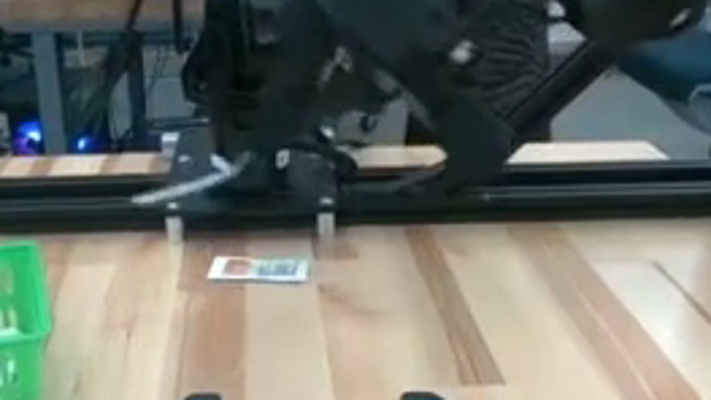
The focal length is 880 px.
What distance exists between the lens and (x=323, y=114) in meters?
0.439

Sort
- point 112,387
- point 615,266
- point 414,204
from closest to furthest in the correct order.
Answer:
point 112,387
point 615,266
point 414,204

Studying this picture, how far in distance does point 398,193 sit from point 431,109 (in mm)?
244

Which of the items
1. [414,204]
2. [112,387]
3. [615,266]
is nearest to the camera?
[112,387]

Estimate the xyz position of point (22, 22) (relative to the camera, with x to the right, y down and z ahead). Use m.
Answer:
(-0.681, -0.363, 1.756)

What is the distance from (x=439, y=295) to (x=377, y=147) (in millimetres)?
252

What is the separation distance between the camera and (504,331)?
502 millimetres

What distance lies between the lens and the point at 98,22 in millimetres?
1805

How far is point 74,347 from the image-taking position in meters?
0.469

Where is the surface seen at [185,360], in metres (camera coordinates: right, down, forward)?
(-0.092, 0.087, 0.461)

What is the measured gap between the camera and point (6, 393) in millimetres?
384

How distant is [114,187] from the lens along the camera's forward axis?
0.676 meters

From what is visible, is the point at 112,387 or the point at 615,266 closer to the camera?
the point at 112,387

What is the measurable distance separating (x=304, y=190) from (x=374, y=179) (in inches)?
2.89

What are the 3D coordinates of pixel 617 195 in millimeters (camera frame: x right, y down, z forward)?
(186, -1, 667)

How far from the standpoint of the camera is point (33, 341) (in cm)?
38.0

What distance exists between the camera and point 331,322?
0.506 metres

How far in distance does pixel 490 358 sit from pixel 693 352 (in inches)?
4.21

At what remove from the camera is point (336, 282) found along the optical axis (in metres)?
0.558

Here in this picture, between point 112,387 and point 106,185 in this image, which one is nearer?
point 112,387

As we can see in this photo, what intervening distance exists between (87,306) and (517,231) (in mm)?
306

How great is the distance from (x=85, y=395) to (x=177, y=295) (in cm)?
11.9
